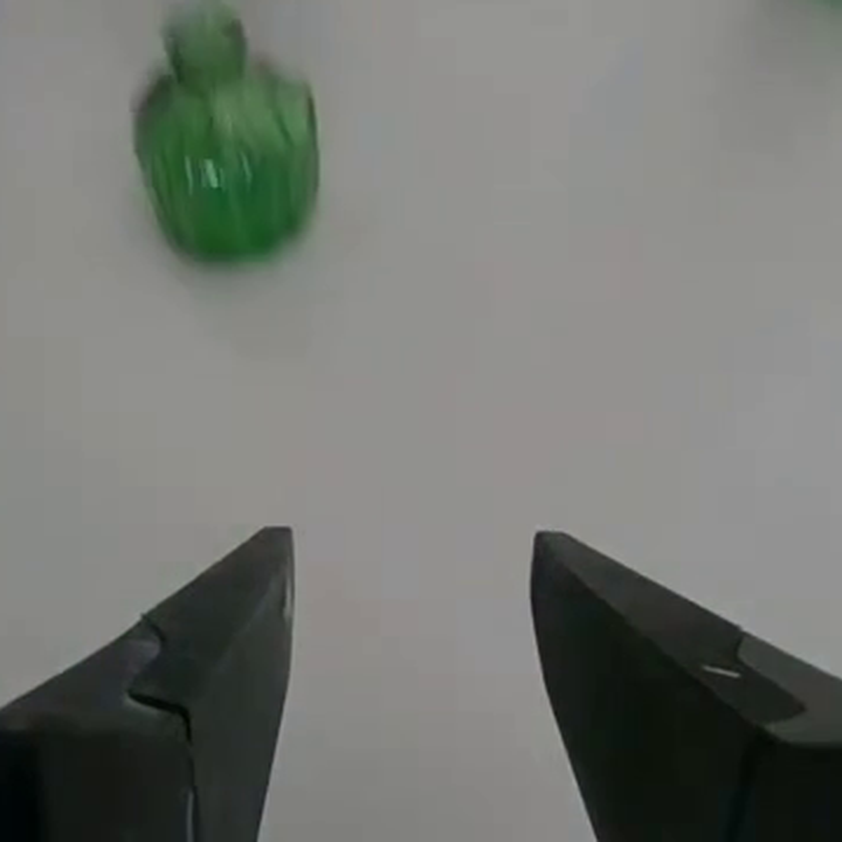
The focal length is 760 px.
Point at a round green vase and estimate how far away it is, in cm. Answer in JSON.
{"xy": [228, 118], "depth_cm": 25.2}
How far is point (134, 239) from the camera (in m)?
0.299
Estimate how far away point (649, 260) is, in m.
0.300
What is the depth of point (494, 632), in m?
0.242
